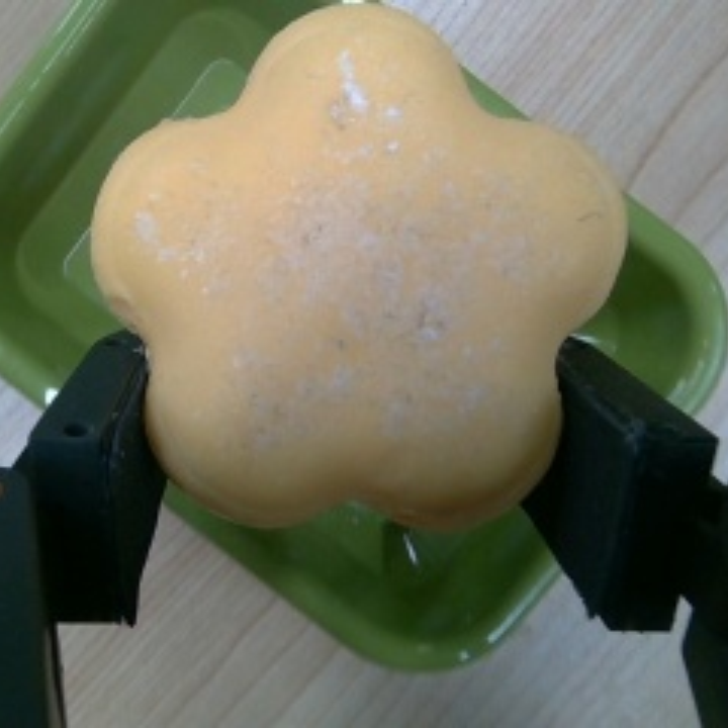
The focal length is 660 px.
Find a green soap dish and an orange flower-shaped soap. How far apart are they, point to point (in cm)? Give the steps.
Green soap dish: at (420, 599), depth: about 12.8 cm
Orange flower-shaped soap: at (362, 235), depth: about 6.8 cm
Difference in the image plane: about 6.2 cm
Depth difference = 12.8 - 6.8 = 6.0 cm
Straight-line distance = sqrt(difference in the image plane^2 + depth difference^2) = sqrt(6.2^2 + 6.0^2) = 8.6 cm
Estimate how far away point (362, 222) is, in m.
0.068
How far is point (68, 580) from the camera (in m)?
0.073
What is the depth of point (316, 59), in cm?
6.9
